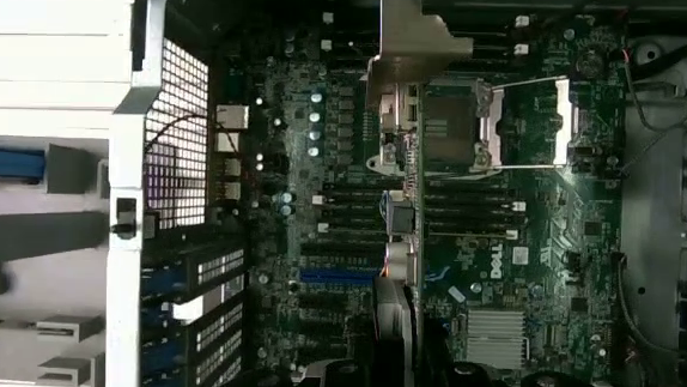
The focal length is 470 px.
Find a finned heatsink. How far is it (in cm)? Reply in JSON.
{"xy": [494, 334], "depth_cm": 35.6}
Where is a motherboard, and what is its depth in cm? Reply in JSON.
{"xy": [289, 215], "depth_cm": 36.7}
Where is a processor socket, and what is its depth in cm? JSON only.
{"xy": [497, 125], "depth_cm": 34.9}
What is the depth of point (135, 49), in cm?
23.8
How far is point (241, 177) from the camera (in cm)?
35.8
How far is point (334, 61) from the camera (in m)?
0.36
